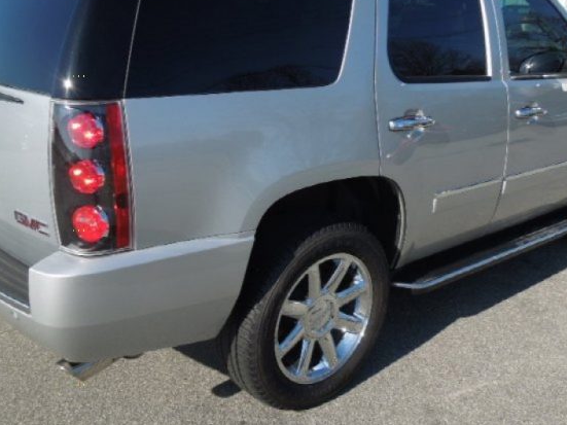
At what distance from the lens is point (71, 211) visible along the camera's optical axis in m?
2.14

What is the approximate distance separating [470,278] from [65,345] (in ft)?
9.41

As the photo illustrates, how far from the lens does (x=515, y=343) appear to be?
11.5ft

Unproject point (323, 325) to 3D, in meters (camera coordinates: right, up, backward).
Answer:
(0.18, -0.50, -2.92)

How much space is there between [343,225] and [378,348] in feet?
3.04

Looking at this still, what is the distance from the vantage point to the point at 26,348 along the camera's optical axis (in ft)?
10.8

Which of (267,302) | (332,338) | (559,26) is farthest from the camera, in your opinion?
(559,26)

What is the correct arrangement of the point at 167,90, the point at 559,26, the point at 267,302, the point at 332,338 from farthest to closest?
the point at 559,26 → the point at 332,338 → the point at 267,302 → the point at 167,90

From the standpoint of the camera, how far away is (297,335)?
111 inches

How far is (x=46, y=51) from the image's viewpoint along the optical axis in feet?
7.14

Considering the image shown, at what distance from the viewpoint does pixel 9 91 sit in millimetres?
2263

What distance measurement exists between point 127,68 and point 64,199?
0.47 meters

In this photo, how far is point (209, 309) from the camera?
242cm

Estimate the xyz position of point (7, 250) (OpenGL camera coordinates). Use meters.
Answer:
(-1.06, -0.15, -2.52)

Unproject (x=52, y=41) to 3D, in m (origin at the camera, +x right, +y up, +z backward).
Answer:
(-0.77, 0.57, -2.17)

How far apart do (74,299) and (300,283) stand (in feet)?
3.44

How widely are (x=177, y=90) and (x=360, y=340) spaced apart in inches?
59.0

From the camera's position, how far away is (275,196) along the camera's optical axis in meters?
2.46

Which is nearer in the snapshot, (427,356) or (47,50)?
(47,50)

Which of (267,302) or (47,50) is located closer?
(47,50)

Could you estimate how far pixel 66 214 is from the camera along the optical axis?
7.04ft

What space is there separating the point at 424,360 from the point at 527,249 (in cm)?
102
